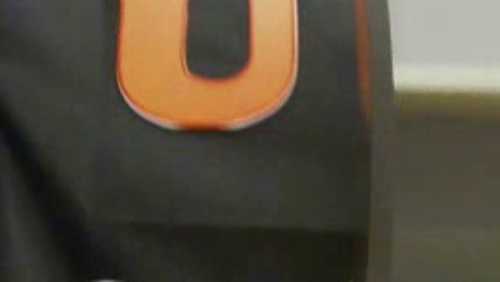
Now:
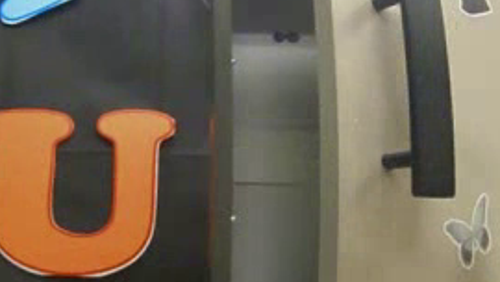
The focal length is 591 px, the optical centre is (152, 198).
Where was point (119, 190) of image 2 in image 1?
[257, 35]
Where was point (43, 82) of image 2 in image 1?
out of view
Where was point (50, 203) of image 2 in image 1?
[184, 52]
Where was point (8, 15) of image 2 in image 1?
out of view
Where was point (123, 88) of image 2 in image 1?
out of view
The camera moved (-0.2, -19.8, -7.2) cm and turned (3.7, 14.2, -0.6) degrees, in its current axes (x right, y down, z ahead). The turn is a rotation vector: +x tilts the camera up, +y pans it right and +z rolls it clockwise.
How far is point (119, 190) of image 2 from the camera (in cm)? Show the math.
Match in image 1: (257, 35)
Lens distortion: too large to triangulate
Depth: about 94.2 cm
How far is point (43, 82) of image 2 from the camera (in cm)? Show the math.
Match in image 1: out of view, so can't triangulate
Depth: about 98.0 cm
